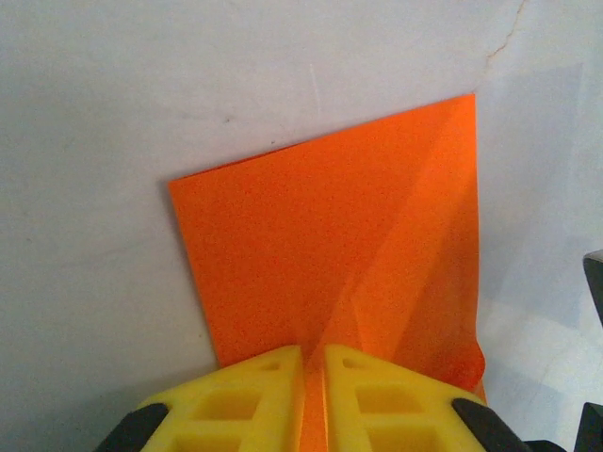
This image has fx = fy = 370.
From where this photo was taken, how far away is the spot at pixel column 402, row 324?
Roughly 11.3 cm from the viewpoint.
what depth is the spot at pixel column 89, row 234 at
6.0 cm, roughly.
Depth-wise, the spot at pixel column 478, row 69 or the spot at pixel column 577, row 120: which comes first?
The spot at pixel column 478, row 69 is closest.
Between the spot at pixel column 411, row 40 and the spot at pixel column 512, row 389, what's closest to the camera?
the spot at pixel column 411, row 40
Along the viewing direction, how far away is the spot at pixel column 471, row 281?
Its depth is about 13.1 cm.
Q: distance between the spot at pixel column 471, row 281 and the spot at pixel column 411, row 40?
approx 8.3 cm
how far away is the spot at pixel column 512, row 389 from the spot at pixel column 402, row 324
Just about 10.9 cm.
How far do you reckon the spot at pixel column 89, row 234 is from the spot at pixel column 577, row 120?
I'd say 19.4 cm.
